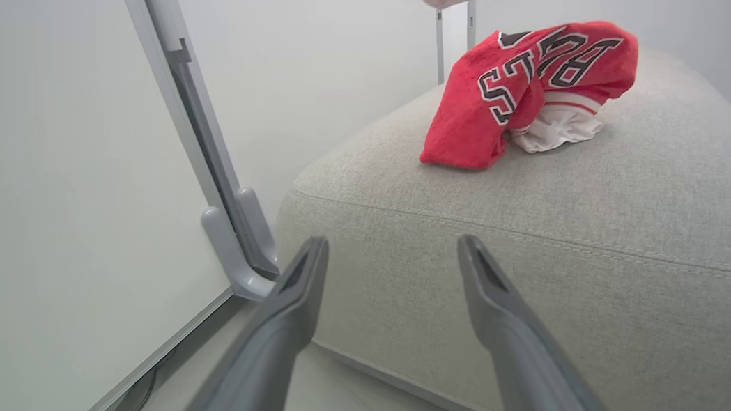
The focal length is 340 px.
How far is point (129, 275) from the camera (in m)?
0.491
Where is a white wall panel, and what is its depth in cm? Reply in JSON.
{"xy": [60, 190], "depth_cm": 40.2}
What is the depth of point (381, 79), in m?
1.033
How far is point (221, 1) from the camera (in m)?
0.549
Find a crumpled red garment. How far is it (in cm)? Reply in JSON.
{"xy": [512, 91], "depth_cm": 29.5}
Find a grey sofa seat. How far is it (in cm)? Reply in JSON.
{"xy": [618, 211], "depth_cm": 26.3}
